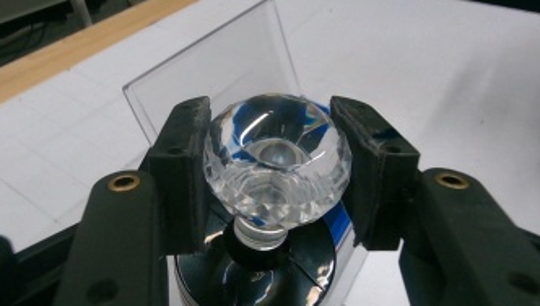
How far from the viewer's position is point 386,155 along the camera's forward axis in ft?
0.263

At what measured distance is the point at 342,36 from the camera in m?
0.410

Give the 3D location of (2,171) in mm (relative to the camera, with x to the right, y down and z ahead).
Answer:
(-198, 14, 250)

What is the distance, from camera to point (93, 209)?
6.7cm

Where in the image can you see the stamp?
(277, 157)

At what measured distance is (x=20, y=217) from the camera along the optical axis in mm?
223

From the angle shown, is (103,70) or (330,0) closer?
(103,70)

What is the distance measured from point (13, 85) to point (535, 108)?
1.639ft

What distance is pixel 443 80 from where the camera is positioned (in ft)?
1.152

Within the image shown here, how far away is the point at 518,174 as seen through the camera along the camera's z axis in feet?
0.872

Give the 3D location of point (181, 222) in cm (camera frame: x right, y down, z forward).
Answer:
(-2.1, 1.6, 8.3)

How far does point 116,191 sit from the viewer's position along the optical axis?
73 millimetres

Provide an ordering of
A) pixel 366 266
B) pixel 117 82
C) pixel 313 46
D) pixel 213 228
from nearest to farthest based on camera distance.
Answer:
pixel 213 228, pixel 366 266, pixel 117 82, pixel 313 46

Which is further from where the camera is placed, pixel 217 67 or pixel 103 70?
pixel 103 70

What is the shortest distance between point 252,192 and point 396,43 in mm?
376

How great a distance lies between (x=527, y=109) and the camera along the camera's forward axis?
1.053 ft

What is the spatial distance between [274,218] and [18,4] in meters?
1.798

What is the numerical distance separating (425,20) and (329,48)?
5.79 inches
